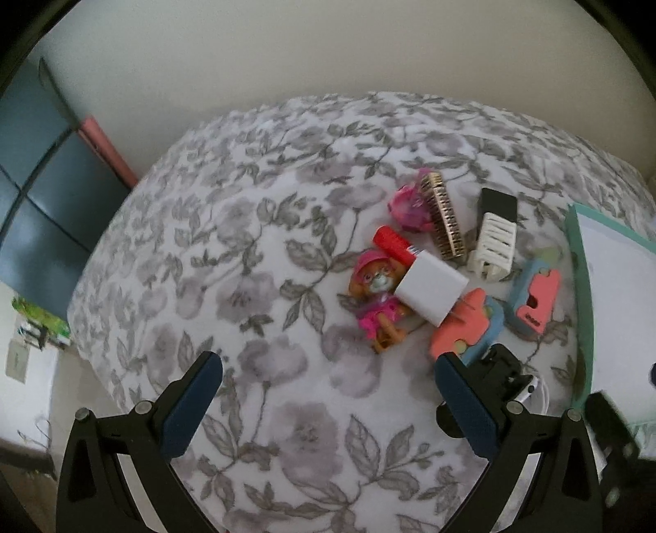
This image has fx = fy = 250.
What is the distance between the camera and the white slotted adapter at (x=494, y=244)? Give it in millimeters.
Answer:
Roughly 160 millimeters
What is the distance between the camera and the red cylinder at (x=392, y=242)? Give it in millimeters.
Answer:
Roughly 208 millimeters
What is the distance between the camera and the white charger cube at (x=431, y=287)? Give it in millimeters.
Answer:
Roughly 164 millimeters
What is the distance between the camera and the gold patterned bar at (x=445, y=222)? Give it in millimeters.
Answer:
Roughly 193 millimeters
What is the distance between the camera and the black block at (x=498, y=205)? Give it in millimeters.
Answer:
Roughly 192 millimeters
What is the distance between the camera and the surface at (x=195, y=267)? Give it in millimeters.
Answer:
Roughly 285 millimeters
